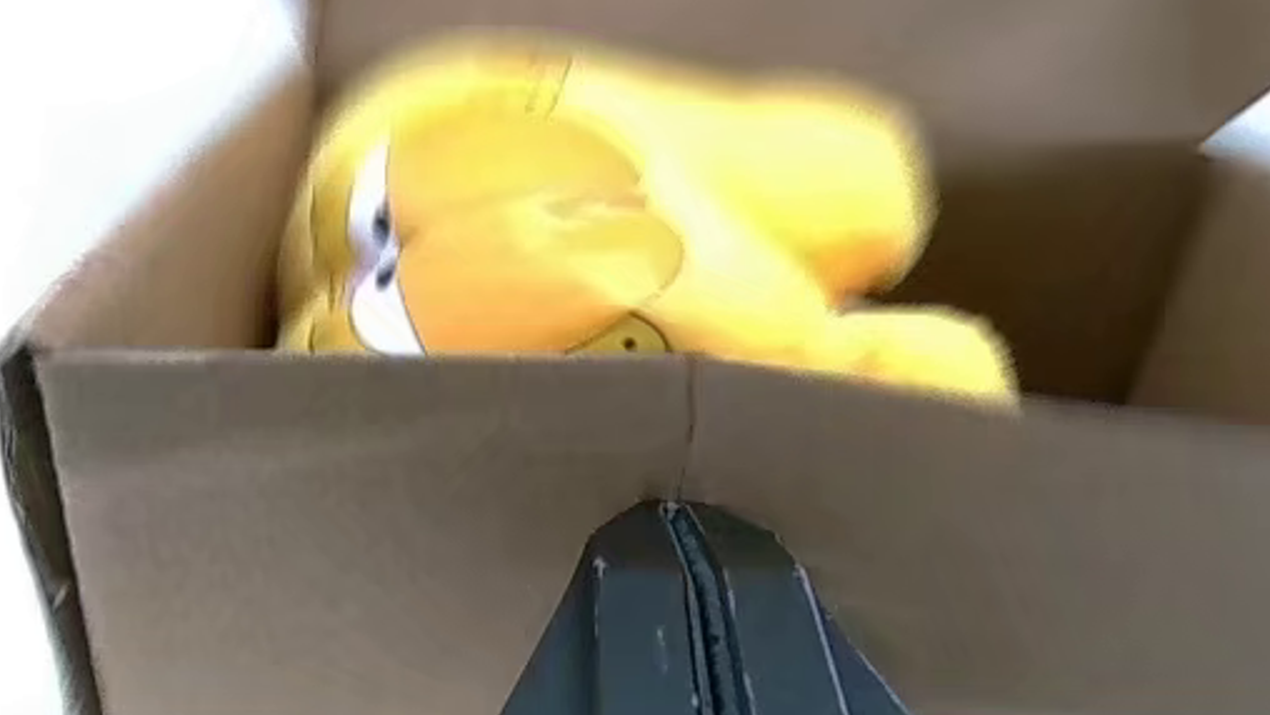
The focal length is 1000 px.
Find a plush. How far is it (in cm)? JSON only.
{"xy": [508, 196], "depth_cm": 12.7}
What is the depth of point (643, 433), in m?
0.089
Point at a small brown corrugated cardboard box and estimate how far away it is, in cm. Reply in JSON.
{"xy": [1131, 591], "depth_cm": 9.3}
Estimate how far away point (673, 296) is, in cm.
12.2
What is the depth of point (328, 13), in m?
0.176
